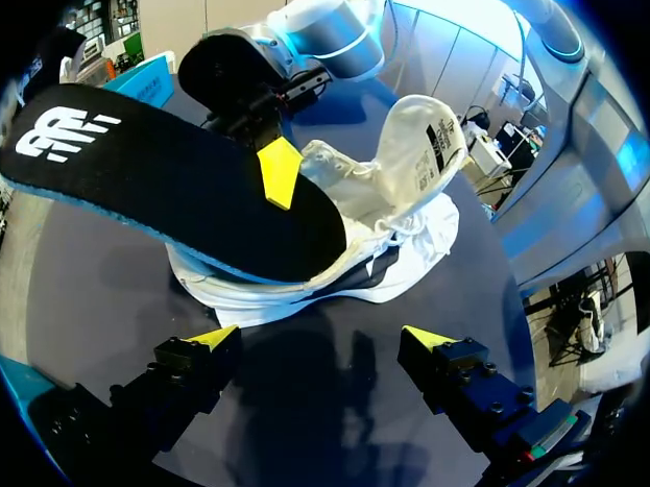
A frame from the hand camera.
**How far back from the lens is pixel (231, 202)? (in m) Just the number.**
0.096

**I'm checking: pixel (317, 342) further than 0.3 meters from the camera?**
Nope.

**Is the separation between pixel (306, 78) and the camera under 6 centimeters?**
Nope.

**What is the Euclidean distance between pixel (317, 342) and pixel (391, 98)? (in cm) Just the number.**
58.4

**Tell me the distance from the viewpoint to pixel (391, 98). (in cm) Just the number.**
47.3

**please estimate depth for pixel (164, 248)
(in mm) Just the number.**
213

